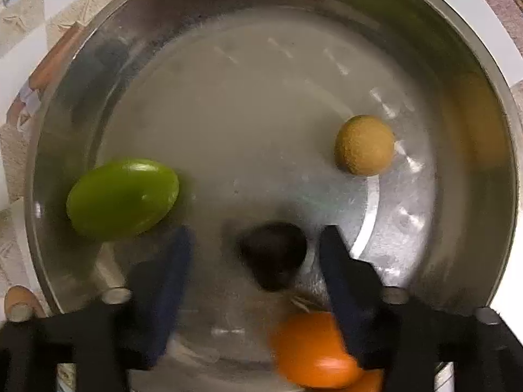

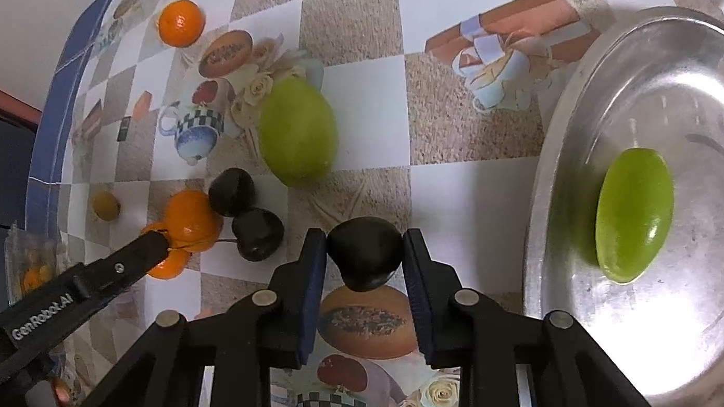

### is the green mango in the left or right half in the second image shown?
Right.

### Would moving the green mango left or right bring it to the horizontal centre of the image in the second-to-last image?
Right.

